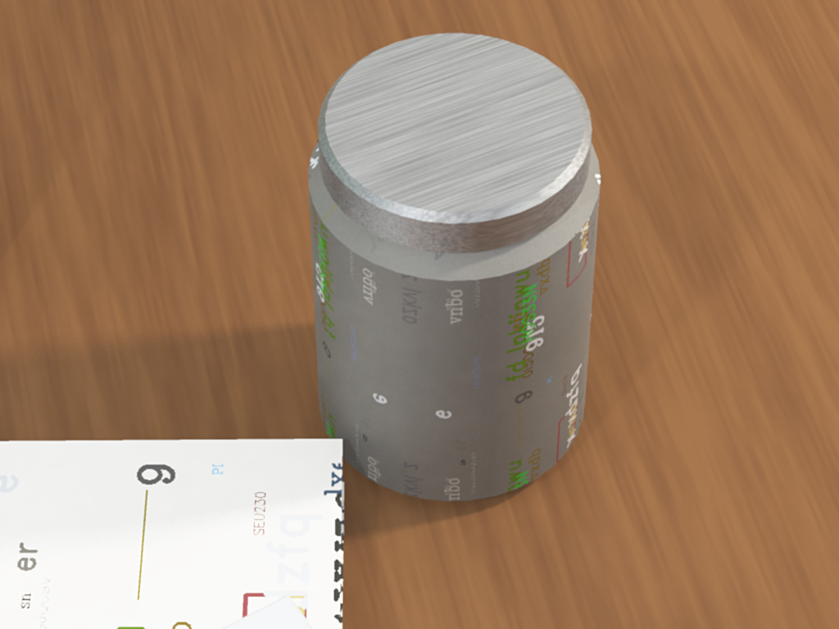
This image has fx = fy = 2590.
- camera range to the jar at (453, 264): 0.669 m
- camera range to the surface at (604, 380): 0.776 m
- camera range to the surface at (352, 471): 0.753 m
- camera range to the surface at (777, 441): 0.760 m
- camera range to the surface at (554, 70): 0.693 m
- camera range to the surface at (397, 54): 0.698 m
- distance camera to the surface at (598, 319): 0.793 m
